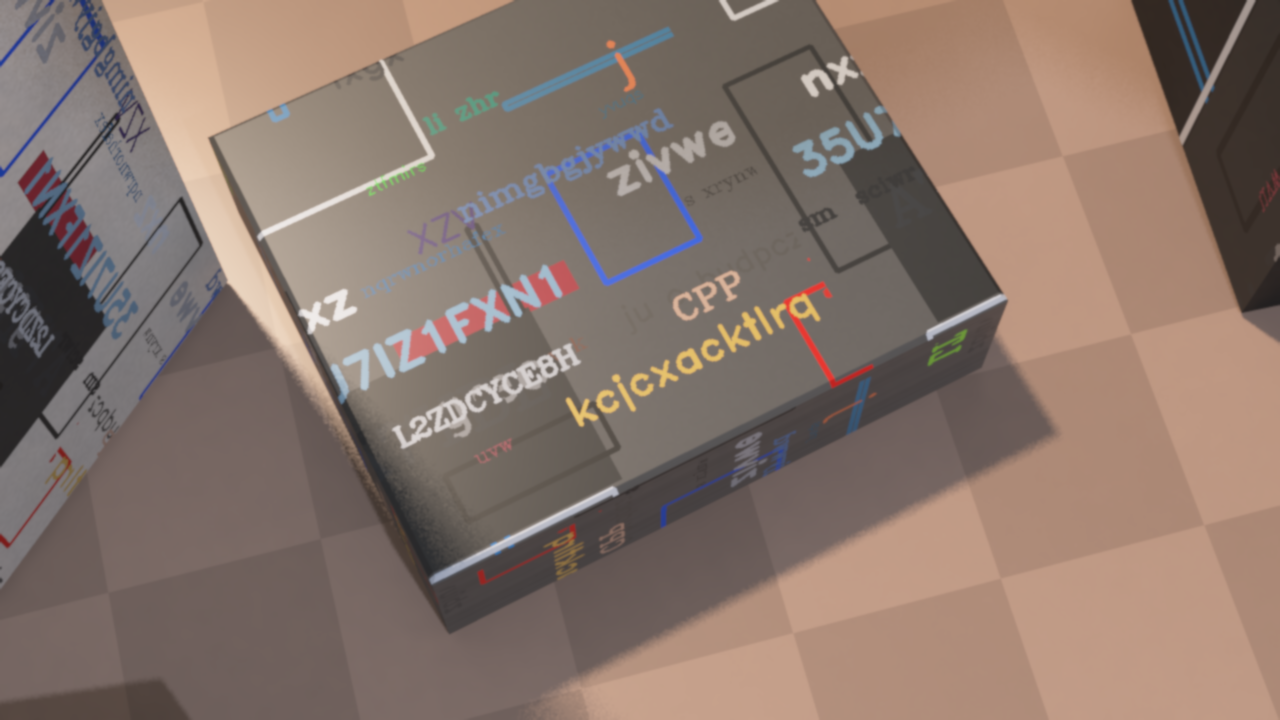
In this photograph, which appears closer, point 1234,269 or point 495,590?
point 495,590

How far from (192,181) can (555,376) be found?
74 millimetres

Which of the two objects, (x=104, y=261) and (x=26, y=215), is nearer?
(x=26, y=215)

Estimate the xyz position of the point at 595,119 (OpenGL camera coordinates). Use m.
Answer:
(-0.006, 0.033, -0.289)

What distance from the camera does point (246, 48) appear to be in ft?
1.058

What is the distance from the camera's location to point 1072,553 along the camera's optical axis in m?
0.292

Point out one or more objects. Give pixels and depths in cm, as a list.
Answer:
- box (602, 271): 28.0 cm

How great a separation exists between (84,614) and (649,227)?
0.094 metres

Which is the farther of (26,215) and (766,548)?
(766,548)

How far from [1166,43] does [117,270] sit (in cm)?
15.5

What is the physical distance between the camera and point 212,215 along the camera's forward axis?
31.2 cm

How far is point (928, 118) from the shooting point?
31.8 centimetres

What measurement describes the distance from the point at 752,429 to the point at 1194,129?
87 millimetres

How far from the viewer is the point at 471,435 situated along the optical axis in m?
0.272

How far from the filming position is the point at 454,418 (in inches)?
10.73

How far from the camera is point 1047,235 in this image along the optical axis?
1.018 ft

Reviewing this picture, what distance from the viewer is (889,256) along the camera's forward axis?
28.1 cm

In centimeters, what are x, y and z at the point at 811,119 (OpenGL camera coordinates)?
(2.4, 3.3, -28.9)
